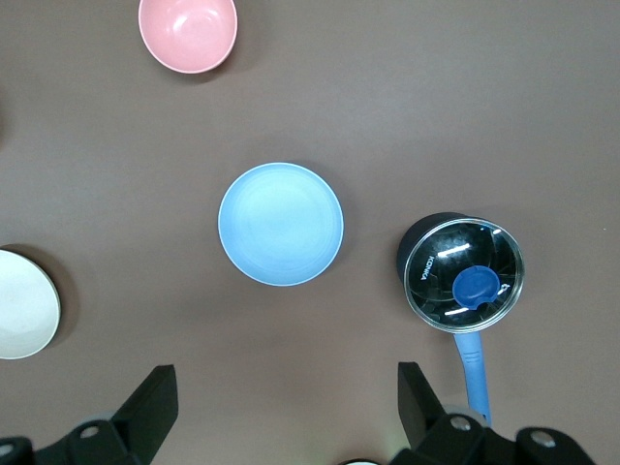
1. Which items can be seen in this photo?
Pink bowl, blue plate, white dish, lidded pot, black gripper fingers
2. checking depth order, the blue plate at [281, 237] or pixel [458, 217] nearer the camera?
pixel [458, 217]
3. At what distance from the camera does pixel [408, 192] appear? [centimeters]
59.4 centimeters
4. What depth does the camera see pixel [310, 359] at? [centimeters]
66.3 centimeters
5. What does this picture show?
A top-down view of a few dishes and a lidded pot spread out on a plain greyish-brown surface, with a black gripper at the bottom edge.
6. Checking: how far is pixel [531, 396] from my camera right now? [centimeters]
66.0 centimeters
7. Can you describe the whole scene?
Several pieces of kitchenware sit apart from one another on a plain greyish-brown surface, seen from above. A light blue round plate is near the middle, a pink bowl is cut off by the top edge, a white round dish is cut off at the left, and a dark pot with a clear lid, blue knob and blue handle is on the right. Two black gripper fingers reach in from the bottom, with part of another round white item just visible between them.
